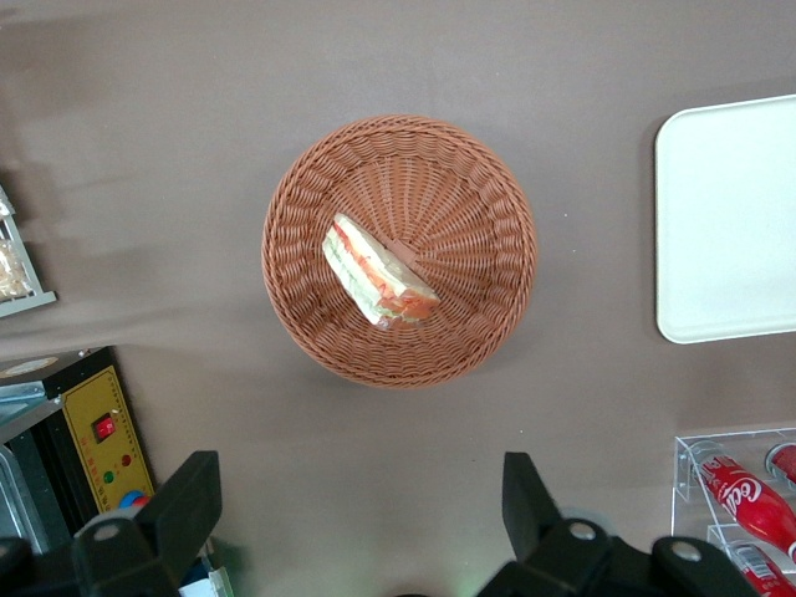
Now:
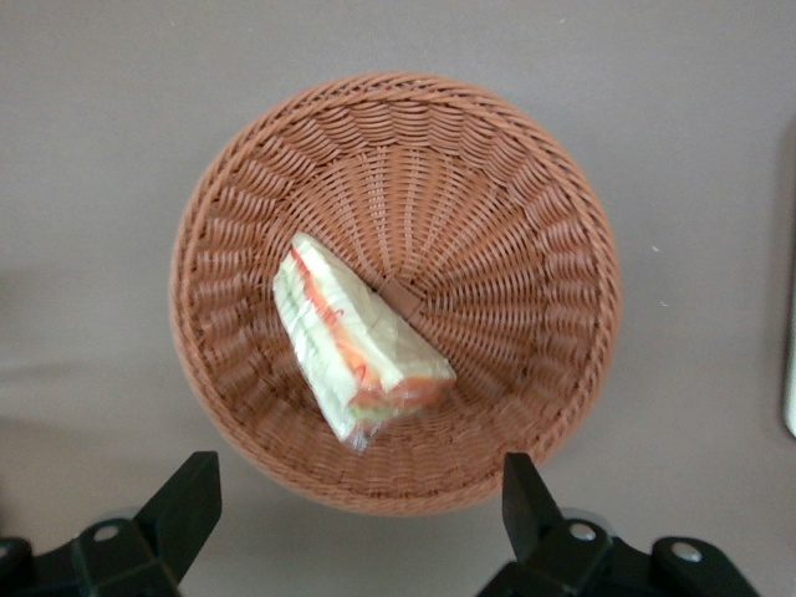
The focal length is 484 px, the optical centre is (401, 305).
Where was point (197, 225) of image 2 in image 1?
[278, 210]
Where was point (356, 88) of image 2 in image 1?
[372, 125]
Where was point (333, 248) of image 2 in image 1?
[360, 222]
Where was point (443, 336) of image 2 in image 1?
[431, 275]
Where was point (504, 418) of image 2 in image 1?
[472, 327]
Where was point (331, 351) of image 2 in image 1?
[364, 278]
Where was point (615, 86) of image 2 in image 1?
[532, 113]
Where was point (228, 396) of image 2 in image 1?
[298, 317]
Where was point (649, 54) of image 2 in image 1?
[553, 92]
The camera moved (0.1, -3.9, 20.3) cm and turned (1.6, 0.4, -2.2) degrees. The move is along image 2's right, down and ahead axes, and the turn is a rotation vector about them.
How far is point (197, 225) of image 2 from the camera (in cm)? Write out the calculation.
In image 1: (278, 210)
Lens distortion: small
Corrected for the turn = (278, 210) rotated by (-1.6, -0.4, 2.2) degrees = (279, 219)
Parallax in x = 279 - 197 = 82 px
Pixels from centre = 279 - 401 = -122 px
Depth = (focal length * move right - pixels from centre * move ahead) / parallax = (484 * 0.1 - (-122) * 20.3) / 82 = (48.4 - (-2476.6)) / 82 = 2525 / 82 = 30.8 cm
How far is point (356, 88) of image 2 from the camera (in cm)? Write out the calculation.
In image 1: (372, 125)
Lens distortion: small
Corrected for the turn = (372, 125) rotated by (-1.6, -0.4, 2.2) degrees = (376, 139)
Parallax in y = 139 - 88 = 51 px
Pixels from centre = 139 - 305 = -166 px
Depth = (focal length * move down - pixels from centre * move ahead) / parallax = (484 * (-3.9) - (-166) * 20.3) / 51 = (-1887.6 - (-3369.8)) / 51 = 1482.2 / 51 = 29.1 cm
